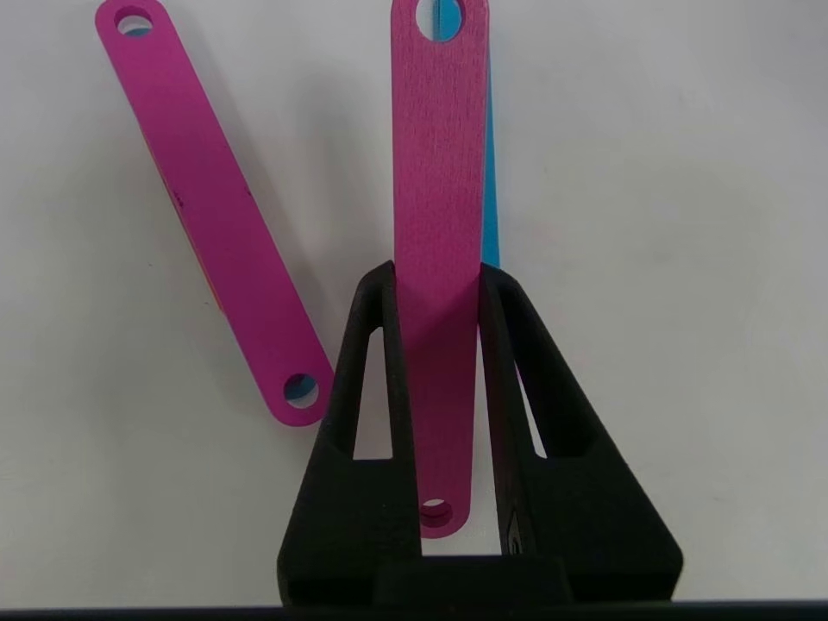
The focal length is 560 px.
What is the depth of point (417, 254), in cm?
11.1
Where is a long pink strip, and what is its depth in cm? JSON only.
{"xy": [440, 173], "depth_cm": 10.5}
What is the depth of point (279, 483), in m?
0.152
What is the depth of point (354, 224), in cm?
17.3
